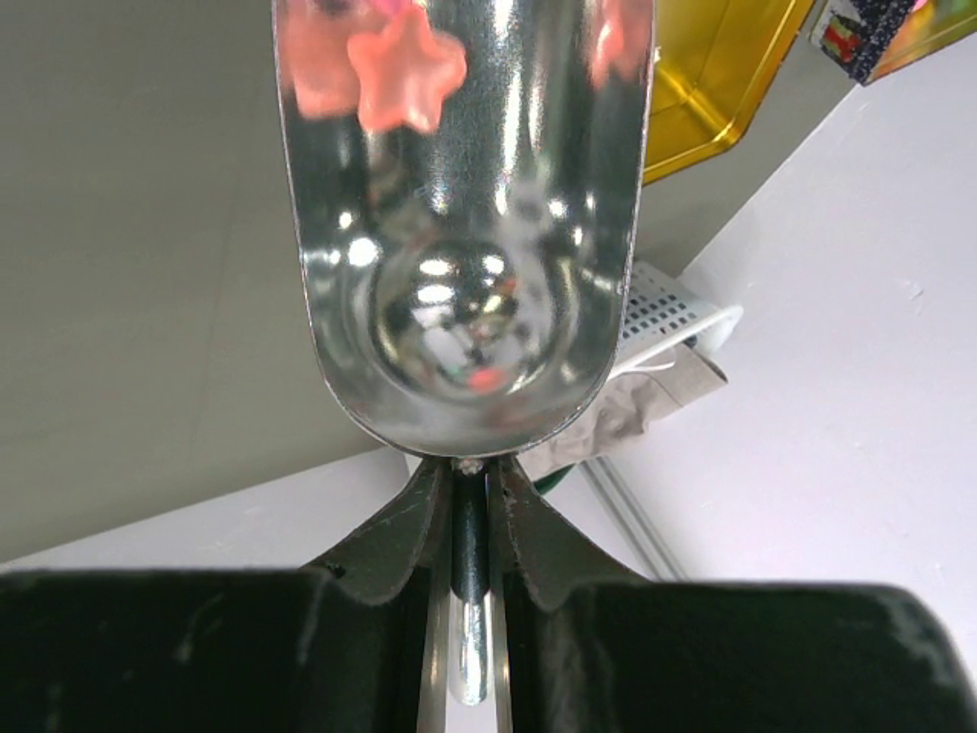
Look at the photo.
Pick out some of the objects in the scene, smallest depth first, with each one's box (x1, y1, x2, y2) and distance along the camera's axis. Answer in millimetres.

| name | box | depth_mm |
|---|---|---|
| pink star-shaped candy | [591, 0, 653, 89] | 97 |
| pink star-shaped candy | [348, 5, 467, 134] | 97 |
| pink star-shaped candy | [278, 0, 385, 119] | 99 |
| yellow plastic tray | [644, 0, 814, 183] | 367 |
| white plastic basket | [609, 260, 743, 379] | 530 |

